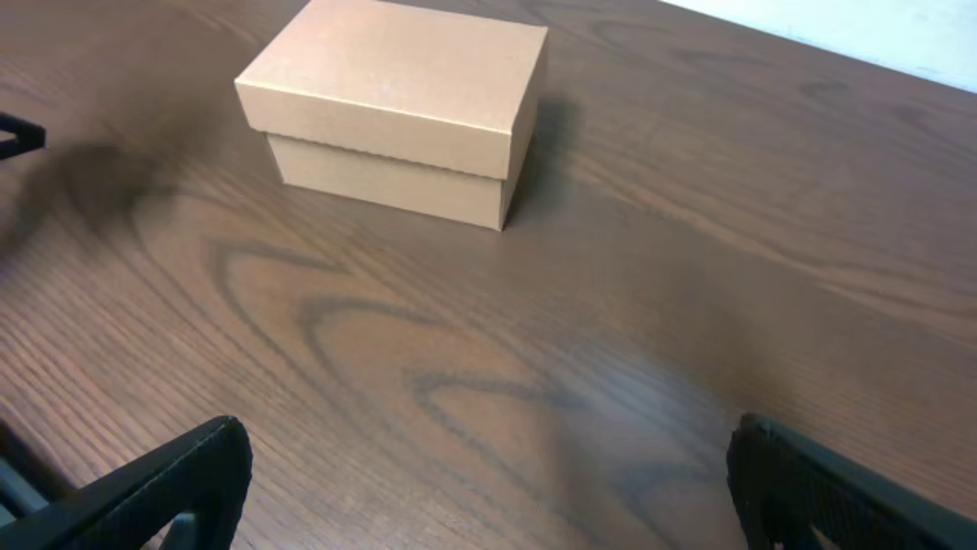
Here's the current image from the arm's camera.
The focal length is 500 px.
> My hand camera: how far up or down to the cardboard box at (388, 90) from my aim (inches)?
up by 1.8 inches
> Would a 7 inches advance of the TCP along its approach vector fall short of the cardboard box?
yep
> Is the cardboard box leftwards compared to the claw?
yep
